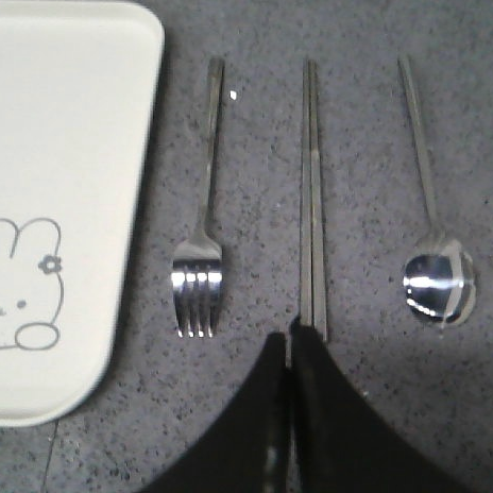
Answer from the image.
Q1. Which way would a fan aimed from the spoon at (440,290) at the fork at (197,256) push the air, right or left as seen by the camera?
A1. Left

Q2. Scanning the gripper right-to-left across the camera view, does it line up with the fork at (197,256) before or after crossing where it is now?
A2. After

